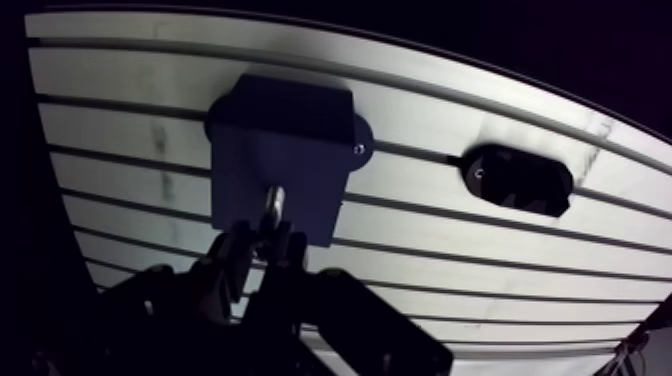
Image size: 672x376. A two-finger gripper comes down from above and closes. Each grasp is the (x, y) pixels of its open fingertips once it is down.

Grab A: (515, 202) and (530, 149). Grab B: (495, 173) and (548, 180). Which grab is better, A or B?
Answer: A

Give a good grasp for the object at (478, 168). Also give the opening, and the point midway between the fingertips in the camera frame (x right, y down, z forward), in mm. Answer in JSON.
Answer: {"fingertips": [[510, 213], [536, 135]], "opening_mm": 75, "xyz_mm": [148, -17, 271]}

